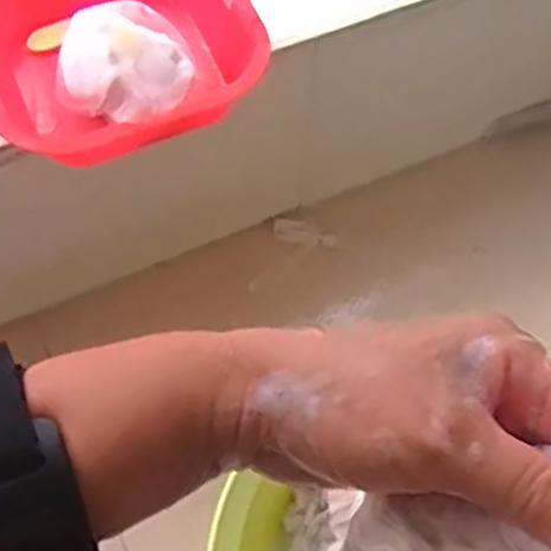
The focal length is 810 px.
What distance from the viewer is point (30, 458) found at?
0.716 feet

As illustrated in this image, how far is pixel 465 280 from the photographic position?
76.2 cm

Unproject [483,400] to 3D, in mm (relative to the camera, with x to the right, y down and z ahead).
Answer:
(60, 36, 231)

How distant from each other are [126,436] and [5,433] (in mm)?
33

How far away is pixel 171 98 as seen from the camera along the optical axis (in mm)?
536

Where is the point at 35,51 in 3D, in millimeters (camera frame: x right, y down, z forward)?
(-171, -157, 590)

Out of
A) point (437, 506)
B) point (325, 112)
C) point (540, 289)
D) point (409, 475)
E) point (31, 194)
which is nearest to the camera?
point (409, 475)

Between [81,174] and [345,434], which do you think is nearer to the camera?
[345,434]

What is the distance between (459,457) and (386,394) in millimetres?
27

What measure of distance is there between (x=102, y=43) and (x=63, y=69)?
0.107 ft

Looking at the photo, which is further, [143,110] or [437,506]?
[143,110]

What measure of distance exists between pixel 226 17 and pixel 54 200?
19.0cm

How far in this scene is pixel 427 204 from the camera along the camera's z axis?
31.06 inches

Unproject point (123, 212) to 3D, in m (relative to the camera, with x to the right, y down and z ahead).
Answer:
(-0.128, -0.052, 0.689)

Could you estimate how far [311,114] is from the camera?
696 millimetres

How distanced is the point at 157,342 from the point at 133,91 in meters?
0.33

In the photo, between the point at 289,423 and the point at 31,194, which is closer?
the point at 289,423

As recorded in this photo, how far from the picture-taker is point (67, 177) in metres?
0.62

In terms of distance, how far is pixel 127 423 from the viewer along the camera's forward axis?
0.744ft

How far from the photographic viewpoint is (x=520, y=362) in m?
0.23

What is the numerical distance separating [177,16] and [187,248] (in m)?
0.22

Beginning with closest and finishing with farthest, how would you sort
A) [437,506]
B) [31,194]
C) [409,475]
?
[409,475] < [437,506] < [31,194]

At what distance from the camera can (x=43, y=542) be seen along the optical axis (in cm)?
22.2
